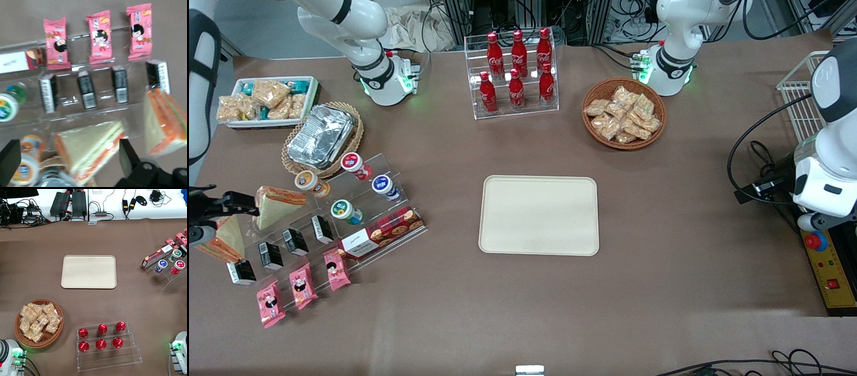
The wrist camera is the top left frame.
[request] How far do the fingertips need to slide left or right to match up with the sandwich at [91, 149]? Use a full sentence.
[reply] Seen from the wrist camera, the sandwich at [91, 149] is offset from the fingertips by 25 millimeters right.
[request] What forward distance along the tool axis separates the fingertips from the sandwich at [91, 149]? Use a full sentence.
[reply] The gripper's remaining advance to be level with the sandwich at [91, 149] is 134 millimeters.
